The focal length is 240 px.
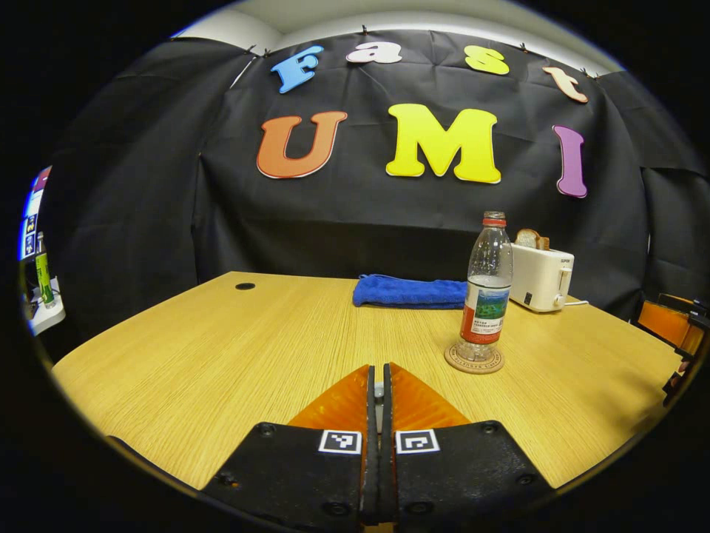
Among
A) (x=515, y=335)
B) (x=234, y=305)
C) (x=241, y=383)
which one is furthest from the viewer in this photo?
(x=234, y=305)

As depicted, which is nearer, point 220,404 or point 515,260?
point 220,404

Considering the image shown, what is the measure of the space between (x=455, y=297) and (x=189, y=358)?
50.2 centimetres

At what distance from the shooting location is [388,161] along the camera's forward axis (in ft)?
1.995

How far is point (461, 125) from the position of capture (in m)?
0.538

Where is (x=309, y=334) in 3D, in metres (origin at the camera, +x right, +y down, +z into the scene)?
(-0.074, 0.121, 0.357)

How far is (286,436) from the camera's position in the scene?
0.064 metres

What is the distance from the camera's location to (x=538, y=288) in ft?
1.288

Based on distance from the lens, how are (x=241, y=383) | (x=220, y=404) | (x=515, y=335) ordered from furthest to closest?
(x=515, y=335), (x=241, y=383), (x=220, y=404)

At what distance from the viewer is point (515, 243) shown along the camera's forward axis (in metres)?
0.518

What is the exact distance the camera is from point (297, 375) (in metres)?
0.249

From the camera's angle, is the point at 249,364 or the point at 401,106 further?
the point at 401,106

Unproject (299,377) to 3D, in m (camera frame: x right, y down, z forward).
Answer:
(-0.068, 0.146, 0.246)

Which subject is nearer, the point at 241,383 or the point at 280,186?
the point at 241,383

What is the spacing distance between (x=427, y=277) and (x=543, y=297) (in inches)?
13.08

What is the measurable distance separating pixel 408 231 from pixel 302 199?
0.326 metres

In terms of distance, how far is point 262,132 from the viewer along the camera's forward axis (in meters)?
0.664

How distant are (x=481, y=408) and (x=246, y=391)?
9.93 inches

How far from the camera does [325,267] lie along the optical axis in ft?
2.266

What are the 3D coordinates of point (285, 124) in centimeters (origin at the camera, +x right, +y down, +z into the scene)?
(-25.6, -54.9, 65.3)

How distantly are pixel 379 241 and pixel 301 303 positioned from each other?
0.289m

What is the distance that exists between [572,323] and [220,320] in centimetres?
71.4

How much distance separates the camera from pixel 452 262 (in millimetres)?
625
